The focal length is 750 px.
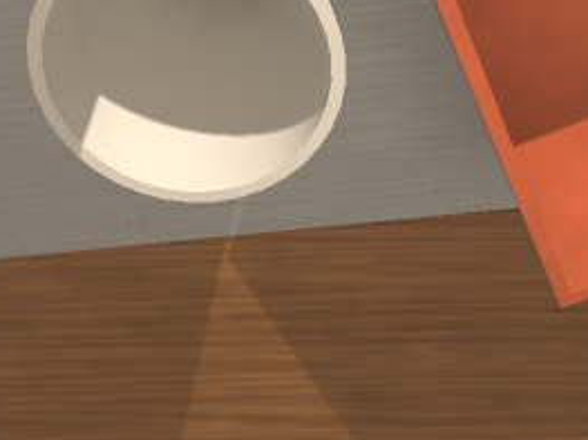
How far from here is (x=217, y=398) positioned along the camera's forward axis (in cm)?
39.5

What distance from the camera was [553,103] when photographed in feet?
0.935

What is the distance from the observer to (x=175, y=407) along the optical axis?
39.9 centimetres

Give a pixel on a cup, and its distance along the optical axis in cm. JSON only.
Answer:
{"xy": [191, 39], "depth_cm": 22.5}

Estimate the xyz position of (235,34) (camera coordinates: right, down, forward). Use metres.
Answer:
(-0.018, -0.058, 0.230)

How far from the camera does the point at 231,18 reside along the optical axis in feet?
0.781

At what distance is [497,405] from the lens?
39.9cm

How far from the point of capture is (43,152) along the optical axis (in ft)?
0.990

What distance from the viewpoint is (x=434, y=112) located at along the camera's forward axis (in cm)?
29.1

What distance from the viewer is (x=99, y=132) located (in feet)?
0.572

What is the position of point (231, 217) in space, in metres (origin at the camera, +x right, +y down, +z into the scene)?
(-0.027, -0.001, 0.322)
